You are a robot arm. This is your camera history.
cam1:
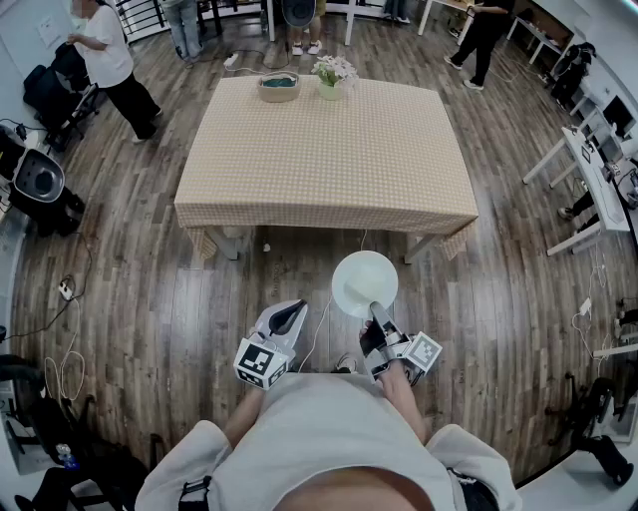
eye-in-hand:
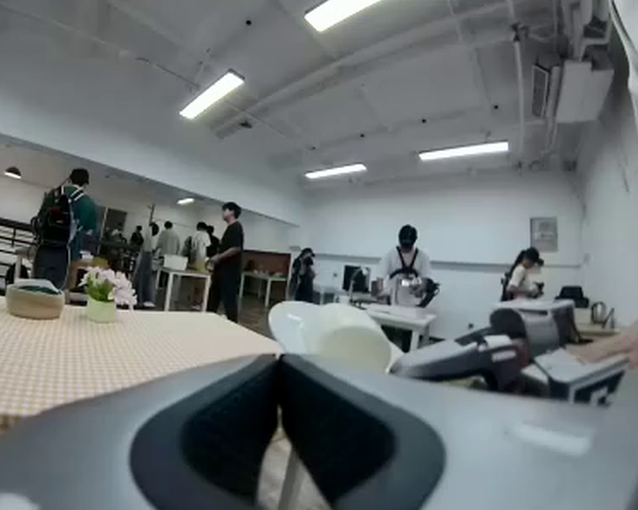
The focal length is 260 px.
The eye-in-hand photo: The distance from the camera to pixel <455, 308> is 14.6 ft.
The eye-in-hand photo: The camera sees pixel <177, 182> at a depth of 12.4 ft.
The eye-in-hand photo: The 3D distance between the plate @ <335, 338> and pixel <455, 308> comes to 16.2 ft.
